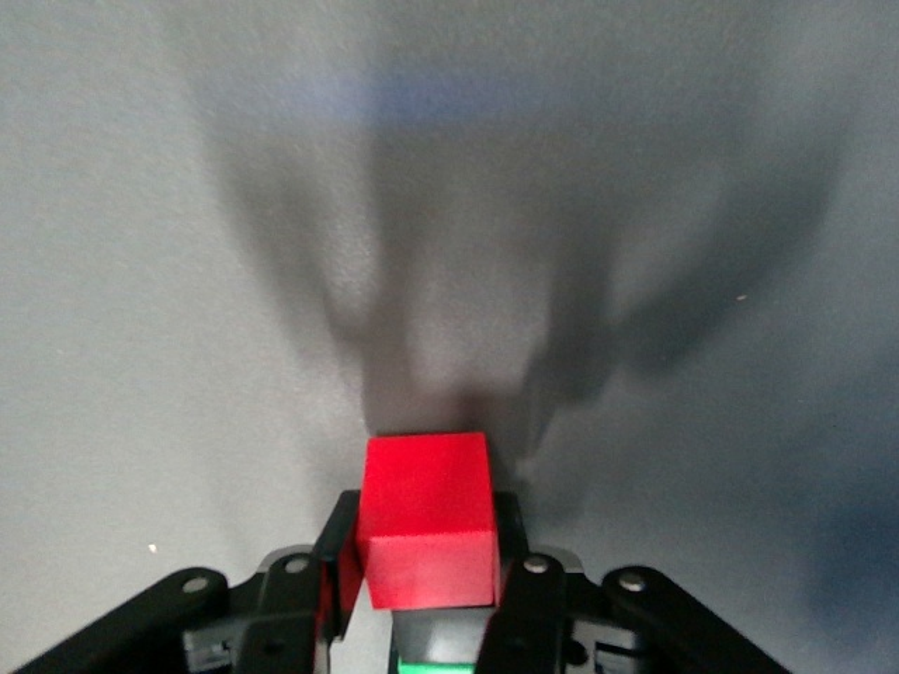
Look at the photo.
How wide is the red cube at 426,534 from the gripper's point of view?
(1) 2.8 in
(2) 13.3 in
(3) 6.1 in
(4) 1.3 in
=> (4) 1.3 in
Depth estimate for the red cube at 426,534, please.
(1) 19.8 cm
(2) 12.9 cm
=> (2) 12.9 cm
